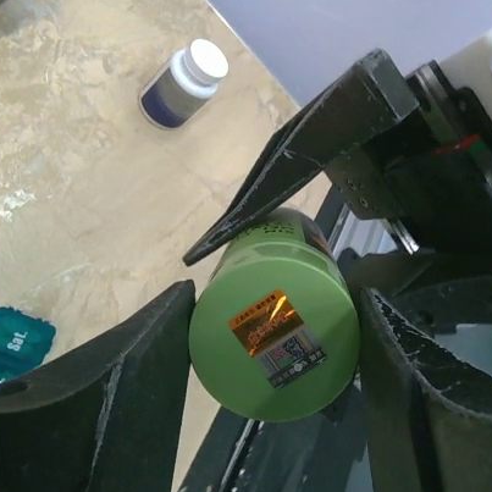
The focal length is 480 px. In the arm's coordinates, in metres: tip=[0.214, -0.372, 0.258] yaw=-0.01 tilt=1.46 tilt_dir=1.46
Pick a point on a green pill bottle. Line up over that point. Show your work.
Green pill bottle: at (274, 333)
Spot straight below the gripper: (35, 411)
Offset right in the image ≈ -0.006 m (as if seen from straight overhead; perspective puts the point's pixel right of the landing spot)
Offset up in the image ≈ -0.016 m (as if seen from straight overhead; perspective puts the point's pixel above the landing spot)
Image right, in the arm's axes = (cos(yaw), sin(yaw)) = (cos(-0.01), sin(-0.01)) = (1.000, -0.010)
Image up, in the arm's axes = (-sin(yaw), cos(yaw)) = (0.010, 1.000)
Move = offset right × image right + offset up × image up = -0.006 × (1.000, -0.010) + (-0.016) × (0.010, 1.000) = (-0.006, -0.016) m
Target = tip + move = (0.214, -0.372) + (-0.006, -0.016) = (0.208, -0.388) m
Length of the move = √((-0.006)² + (-0.016)²) = 0.017 m
Lined up before the move (within 0.02 m)? 0.017 < 0.02, so yes
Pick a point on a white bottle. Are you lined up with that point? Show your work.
White bottle: at (184, 84)
Spot straight below the gripper: (35, 411)
Offset right in the image ≈ 0.030 m
Offset up in the image ≈ 0.265 m
Image right, in the arm's axes = (cos(yaw), sin(yaw)) = (cos(-0.01), sin(-0.01)) = (1.000, -0.010)
Image up, in the arm's axes = (-sin(yaw), cos(yaw)) = (0.010, 1.000)
Move = offset right × image right + offset up × image up = 0.030 × (1.000, -0.010) + 0.265 × (0.010, 1.000) = (0.033, 0.265) m
Target = tip + move = (0.214, -0.372) + (0.033, 0.265) = (0.247, -0.107) m
Length of the move = √(0.033² + 0.265²) = 0.267 m
Lined up (within 0.02 m)? 0.267 ≥ 0.02, so no
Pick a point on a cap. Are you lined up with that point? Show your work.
Cap: at (205, 62)
Spot straight below the gripper: (35, 411)
Offset right in the image ≈ 0.036 m
Offset up in the image ≈ 0.278 m
Image right, in the arm's axes = (cos(yaw), sin(yaw)) = (cos(-0.01), sin(-0.01)) = (1.000, -0.010)
Image up, in the arm's axes = (-sin(yaw), cos(yaw)) = (0.010, 1.000)
Move = offset right × image right + offset up × image up = 0.036 × (1.000, -0.010) + 0.278 × (0.010, 1.000) = (0.039, 0.278) m
Target = tip + move = (0.214, -0.372) + (0.039, 0.278) = (0.253, -0.094) m
Length of the move = √(0.039² + 0.278²) = 0.281 m
Lined up (within 0.02 m)? 0.281 ≥ 0.02, so no
